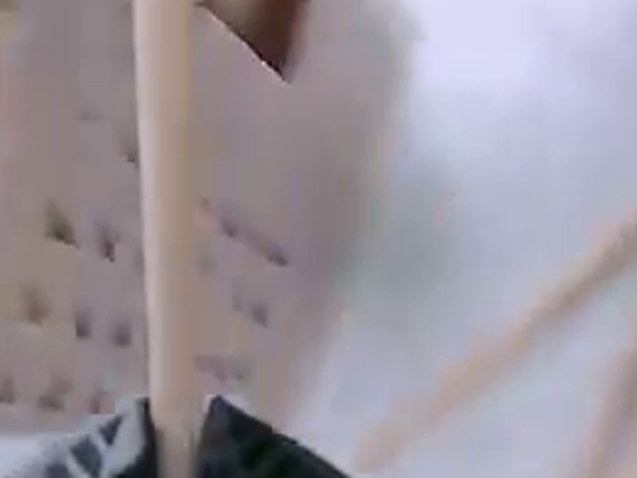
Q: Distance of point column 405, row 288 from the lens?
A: about 12.0 inches
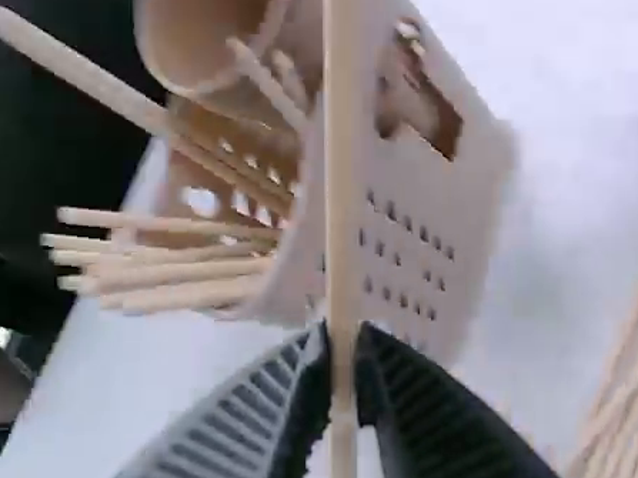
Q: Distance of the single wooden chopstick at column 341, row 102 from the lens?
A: about 4.6 inches
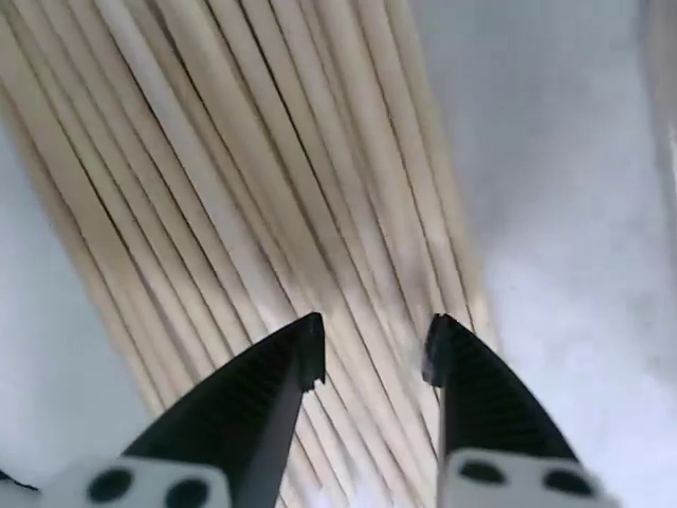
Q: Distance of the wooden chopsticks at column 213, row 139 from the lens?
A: about 5.2 inches
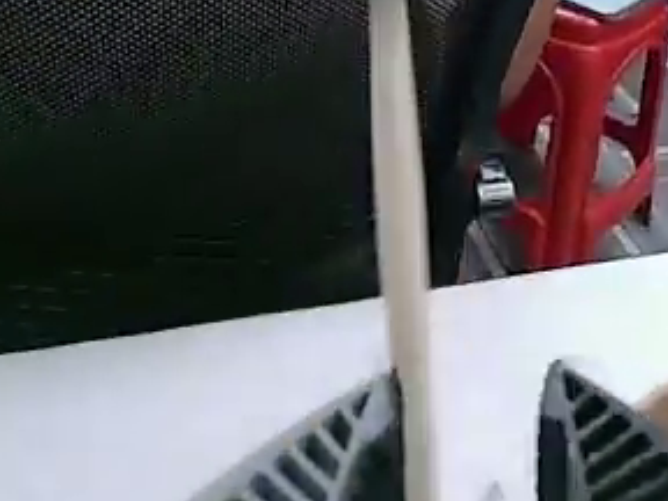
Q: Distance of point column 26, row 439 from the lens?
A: about 15.2 inches
